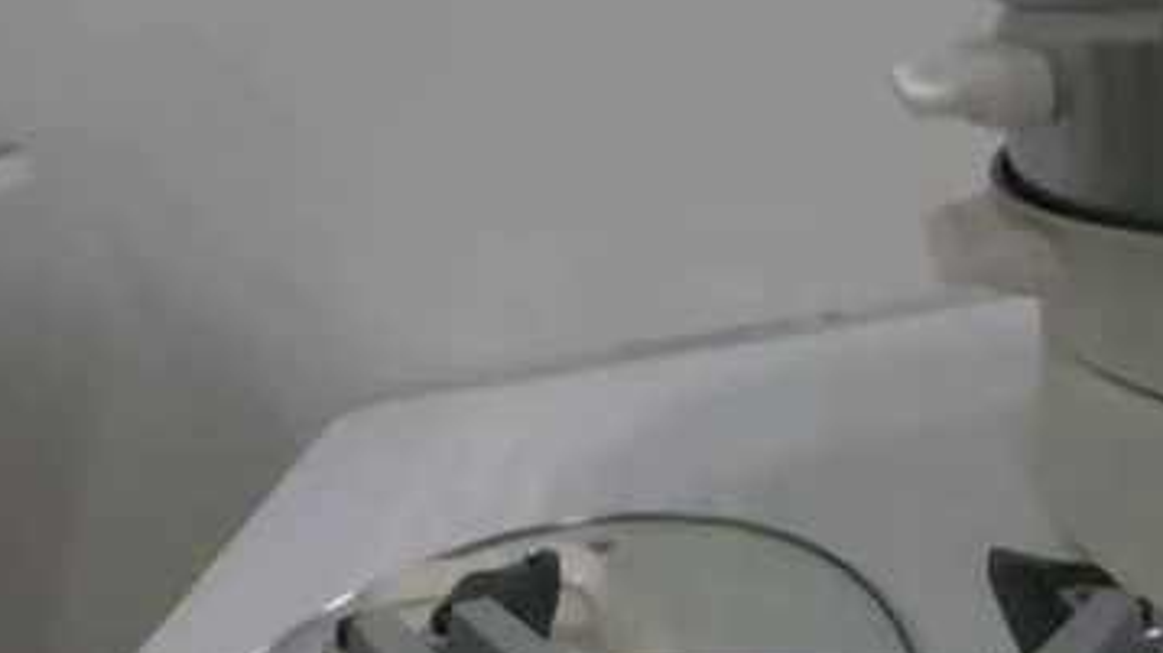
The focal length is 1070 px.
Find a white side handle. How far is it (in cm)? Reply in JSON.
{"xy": [989, 86], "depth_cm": 33.9}
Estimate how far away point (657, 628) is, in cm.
42.2
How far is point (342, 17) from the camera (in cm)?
65.3
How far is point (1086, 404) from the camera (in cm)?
36.4
